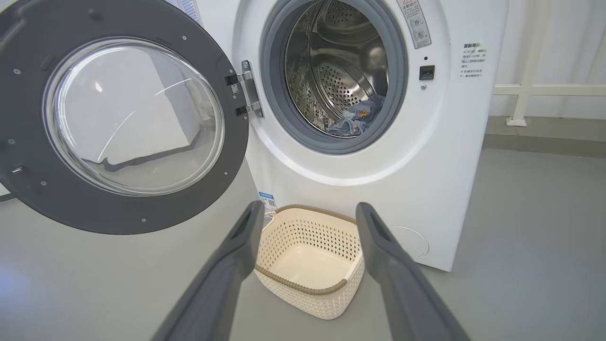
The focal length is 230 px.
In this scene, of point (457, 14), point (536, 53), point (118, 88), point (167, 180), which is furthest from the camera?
point (536, 53)

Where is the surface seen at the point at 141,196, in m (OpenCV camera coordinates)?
(-0.296, 0.050, 0.424)

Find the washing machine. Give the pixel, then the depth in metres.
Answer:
[440,156], 0.378 metres

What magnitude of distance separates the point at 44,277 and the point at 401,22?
3.971ft

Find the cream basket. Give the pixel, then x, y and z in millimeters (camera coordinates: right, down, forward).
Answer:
(307, 256), at (16, 235, 623)

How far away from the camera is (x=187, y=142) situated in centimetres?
44.7

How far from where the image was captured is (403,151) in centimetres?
42.3

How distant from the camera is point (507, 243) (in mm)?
537

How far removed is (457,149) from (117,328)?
0.809 m

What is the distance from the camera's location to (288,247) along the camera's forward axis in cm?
64.1

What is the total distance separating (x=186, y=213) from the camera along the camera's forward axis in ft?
1.617

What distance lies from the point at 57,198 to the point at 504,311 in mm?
792

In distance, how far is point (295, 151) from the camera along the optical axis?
1.869 ft

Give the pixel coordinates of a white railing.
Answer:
[535,90]

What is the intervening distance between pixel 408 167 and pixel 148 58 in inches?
18.73

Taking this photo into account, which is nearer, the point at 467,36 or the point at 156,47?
the point at 467,36

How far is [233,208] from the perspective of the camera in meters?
0.885

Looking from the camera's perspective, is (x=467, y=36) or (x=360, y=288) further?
(x=360, y=288)

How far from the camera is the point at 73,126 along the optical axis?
12.83 inches

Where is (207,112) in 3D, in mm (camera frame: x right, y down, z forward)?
(-190, -113, 463)
